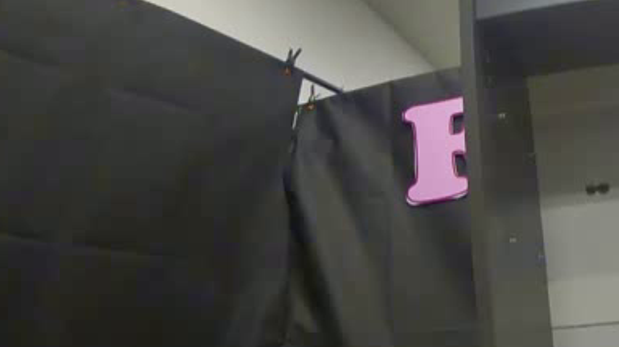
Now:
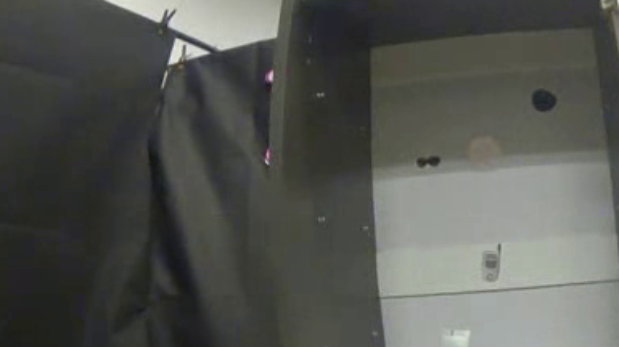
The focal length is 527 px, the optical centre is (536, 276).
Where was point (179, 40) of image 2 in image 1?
[306, 81]
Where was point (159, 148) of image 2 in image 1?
[295, 185]
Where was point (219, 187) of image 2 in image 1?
[361, 223]
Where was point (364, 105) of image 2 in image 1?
[528, 133]
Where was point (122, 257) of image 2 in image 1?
[258, 291]
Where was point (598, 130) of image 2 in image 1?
out of view
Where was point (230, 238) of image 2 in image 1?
[376, 274]
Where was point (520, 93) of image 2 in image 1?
out of view
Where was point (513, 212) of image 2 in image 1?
out of view
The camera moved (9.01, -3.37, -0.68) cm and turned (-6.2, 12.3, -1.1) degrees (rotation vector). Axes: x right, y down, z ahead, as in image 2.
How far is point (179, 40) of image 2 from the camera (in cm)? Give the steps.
In image 1: (306, 81)
Lens distortion: too large to triangulate
Depth by eye: about 114.0 cm
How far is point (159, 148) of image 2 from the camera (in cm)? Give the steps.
In image 1: (295, 185)
Lens distortion: too large to triangulate
Depth by eye: about 101.1 cm
